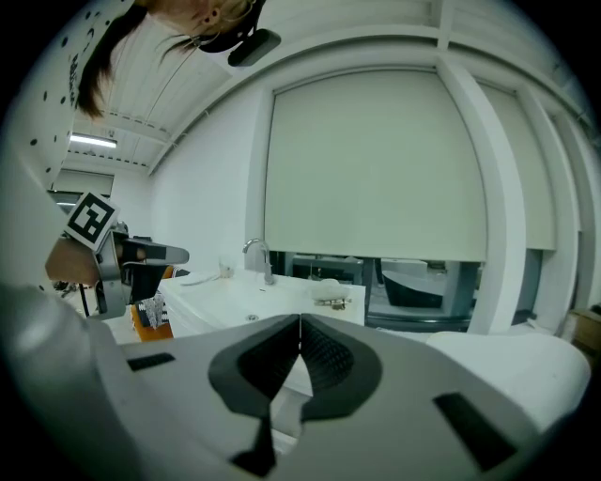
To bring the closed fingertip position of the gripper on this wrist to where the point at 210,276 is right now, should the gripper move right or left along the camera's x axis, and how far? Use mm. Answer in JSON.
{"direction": "left", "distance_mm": 585}

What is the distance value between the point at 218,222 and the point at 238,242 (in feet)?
0.99

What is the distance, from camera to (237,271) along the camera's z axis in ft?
3.08

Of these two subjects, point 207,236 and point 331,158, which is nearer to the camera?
point 331,158

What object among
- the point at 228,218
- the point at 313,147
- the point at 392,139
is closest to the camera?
the point at 392,139

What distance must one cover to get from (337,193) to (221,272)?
0.93 metres

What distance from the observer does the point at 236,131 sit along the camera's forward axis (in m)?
0.99

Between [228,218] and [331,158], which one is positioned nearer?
[331,158]

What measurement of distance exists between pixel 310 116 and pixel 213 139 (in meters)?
1.01

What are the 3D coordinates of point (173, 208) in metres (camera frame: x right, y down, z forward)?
(-1.783, -0.463, 1.532)

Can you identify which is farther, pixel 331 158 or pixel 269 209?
pixel 269 209

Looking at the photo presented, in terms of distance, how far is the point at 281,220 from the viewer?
3.357 ft

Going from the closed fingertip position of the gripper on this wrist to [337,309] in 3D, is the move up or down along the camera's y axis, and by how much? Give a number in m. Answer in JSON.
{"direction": "down", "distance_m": 0.222}

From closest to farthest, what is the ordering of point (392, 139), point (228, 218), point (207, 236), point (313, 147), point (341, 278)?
point (392, 139)
point (313, 147)
point (228, 218)
point (207, 236)
point (341, 278)

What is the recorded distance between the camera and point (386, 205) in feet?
2.42

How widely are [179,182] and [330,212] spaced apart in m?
1.99

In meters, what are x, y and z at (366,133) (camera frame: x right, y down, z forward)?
(0.424, -0.710, 0.755)

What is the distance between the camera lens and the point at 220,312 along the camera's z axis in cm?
49.0

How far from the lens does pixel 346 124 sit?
801mm

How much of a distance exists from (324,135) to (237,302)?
1167mm

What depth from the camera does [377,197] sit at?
29.81 inches

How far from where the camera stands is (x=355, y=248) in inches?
32.20

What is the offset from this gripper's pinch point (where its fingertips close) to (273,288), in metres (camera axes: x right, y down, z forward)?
(-0.148, 0.204, 0.633)

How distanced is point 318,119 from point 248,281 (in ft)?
4.15

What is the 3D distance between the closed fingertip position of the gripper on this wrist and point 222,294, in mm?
711

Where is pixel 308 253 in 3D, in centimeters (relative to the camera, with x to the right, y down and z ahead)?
(4.1, 7.8, 94.3)

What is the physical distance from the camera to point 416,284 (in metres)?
1.21
